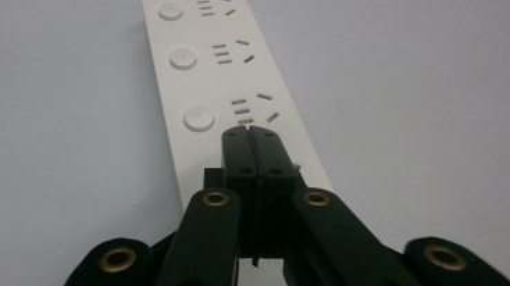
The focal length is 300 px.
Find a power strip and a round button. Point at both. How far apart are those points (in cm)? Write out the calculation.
Power strip: at (223, 90), depth ≈ 16.4 cm
Round button: at (199, 118), depth ≈ 15.3 cm
Gap across the image ≈ 2.1 cm
Depth gap = 16.4 - 15.3 = 1.1 cm
Total distance = √(gap across the image² + depth gap²) = √(2.1² + 1.1²) = 2.4 cm
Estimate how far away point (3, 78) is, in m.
0.20
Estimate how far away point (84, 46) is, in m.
0.21
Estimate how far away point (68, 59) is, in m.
0.21
